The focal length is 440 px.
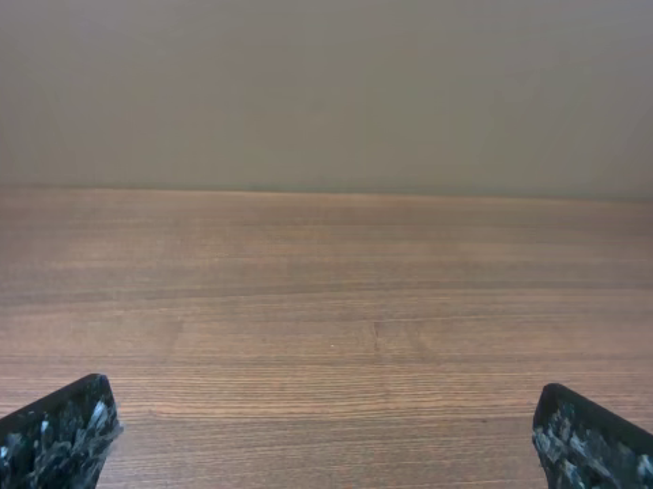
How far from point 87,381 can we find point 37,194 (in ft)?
1.95

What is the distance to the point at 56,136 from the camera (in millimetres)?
574

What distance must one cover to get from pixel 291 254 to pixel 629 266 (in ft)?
1.25

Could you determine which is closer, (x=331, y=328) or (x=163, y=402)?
(x=163, y=402)

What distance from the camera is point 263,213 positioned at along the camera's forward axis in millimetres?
559

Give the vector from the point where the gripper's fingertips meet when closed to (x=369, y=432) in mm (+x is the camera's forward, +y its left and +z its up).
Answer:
(193, -28, -90)

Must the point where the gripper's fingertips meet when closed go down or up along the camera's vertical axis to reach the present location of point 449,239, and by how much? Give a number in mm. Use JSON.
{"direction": "up", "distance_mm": 40}

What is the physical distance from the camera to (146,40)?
525 mm

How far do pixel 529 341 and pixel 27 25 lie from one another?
0.63m

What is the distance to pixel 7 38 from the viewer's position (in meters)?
0.51

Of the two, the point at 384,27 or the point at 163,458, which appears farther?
the point at 384,27

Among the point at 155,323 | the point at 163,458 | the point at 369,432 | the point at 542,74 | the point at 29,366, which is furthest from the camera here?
the point at 542,74

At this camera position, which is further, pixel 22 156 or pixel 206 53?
pixel 22 156

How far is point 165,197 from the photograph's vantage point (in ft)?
1.92

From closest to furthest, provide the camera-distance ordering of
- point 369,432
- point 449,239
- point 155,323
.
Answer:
point 369,432, point 155,323, point 449,239

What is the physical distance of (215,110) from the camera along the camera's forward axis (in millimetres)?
572

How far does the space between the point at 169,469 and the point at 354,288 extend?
0.741 feet

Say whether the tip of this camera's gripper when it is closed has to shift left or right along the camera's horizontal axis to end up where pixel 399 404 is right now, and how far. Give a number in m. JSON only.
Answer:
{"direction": "right", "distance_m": 0.051}

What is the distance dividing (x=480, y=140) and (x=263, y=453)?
1.660 feet

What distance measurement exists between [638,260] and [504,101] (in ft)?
0.85

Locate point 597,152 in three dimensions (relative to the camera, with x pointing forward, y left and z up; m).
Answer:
(0.630, -0.394, 0.133)

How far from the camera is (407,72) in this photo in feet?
1.84

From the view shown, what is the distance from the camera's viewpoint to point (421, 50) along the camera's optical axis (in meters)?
0.55

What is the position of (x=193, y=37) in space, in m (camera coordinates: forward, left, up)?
(0.526, 0.158, 0.248)

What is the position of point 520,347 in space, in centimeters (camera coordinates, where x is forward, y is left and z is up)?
(36.8, -16.3, -8.7)

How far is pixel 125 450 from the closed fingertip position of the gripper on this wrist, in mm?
232

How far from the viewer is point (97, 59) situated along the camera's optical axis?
0.53 meters
